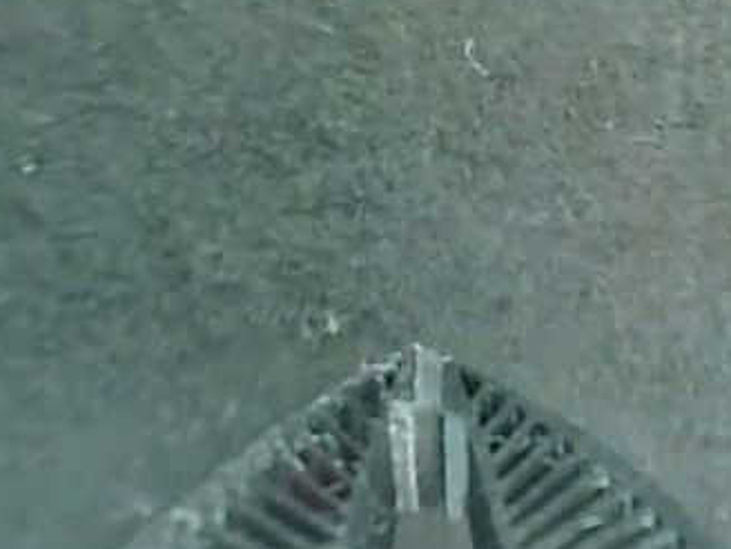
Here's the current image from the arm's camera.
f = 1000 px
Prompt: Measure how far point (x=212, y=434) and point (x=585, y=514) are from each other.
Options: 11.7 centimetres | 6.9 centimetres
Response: 6.9 centimetres

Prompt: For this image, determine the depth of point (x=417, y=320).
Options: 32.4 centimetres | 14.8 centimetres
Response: 14.8 centimetres

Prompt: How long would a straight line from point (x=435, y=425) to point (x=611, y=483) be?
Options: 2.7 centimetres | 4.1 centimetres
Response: 2.7 centimetres

